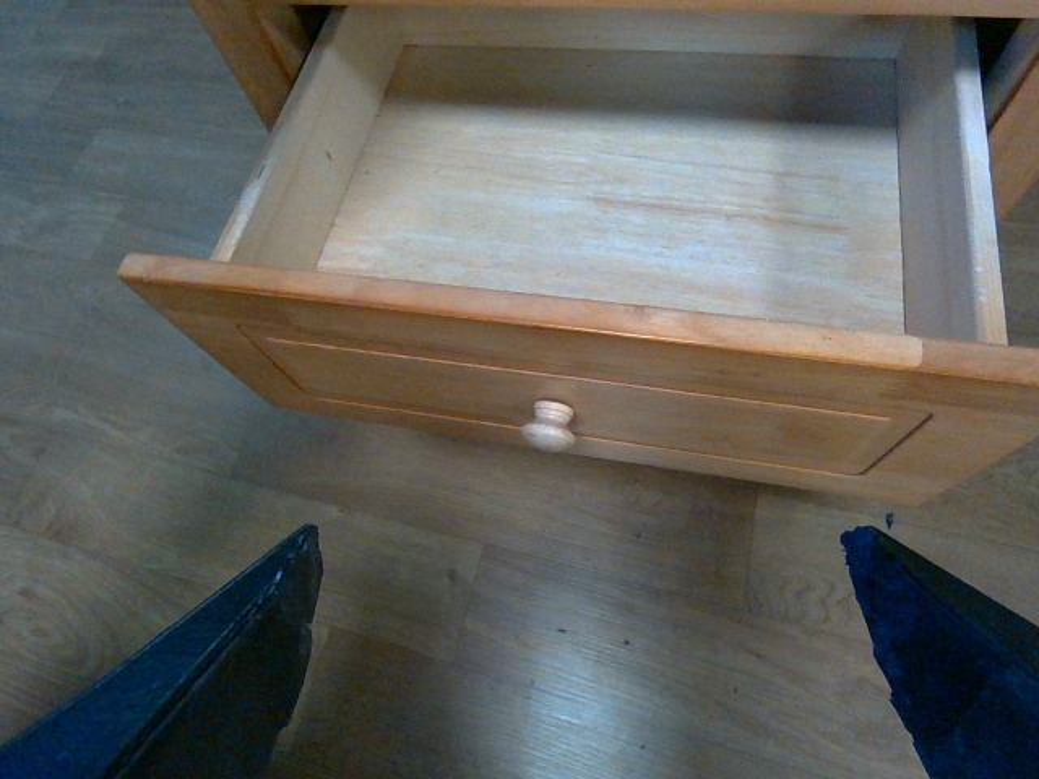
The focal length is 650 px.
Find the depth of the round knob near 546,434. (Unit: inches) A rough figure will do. 11 inches
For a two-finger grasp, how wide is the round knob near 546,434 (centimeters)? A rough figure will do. 2 centimeters
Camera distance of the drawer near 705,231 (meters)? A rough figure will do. 0.37 meters
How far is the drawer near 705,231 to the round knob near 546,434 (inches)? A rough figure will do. 7 inches
